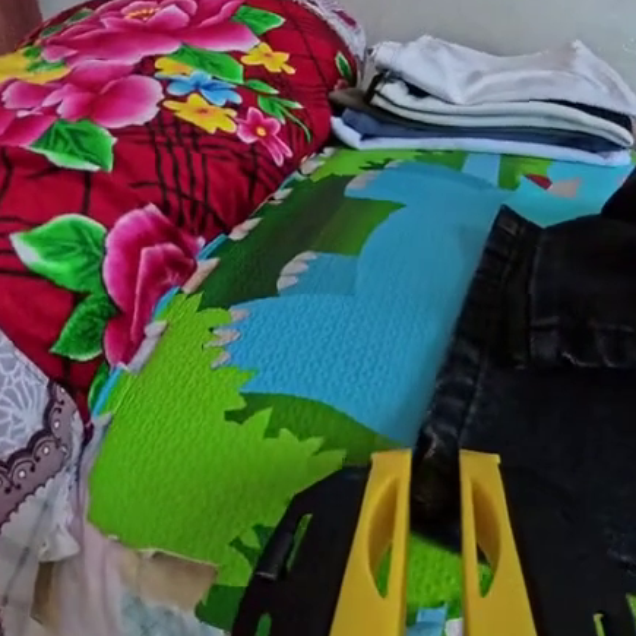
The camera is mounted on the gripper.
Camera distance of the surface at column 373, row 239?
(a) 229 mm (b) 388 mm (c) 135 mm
b
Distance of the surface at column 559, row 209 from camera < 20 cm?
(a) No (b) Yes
a
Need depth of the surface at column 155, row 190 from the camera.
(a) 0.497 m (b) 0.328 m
b
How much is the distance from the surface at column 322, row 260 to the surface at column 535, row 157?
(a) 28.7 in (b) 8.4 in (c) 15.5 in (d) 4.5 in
c
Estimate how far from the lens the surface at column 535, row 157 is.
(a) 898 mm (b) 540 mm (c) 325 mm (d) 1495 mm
b
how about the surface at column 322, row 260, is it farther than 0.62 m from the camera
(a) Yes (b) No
b
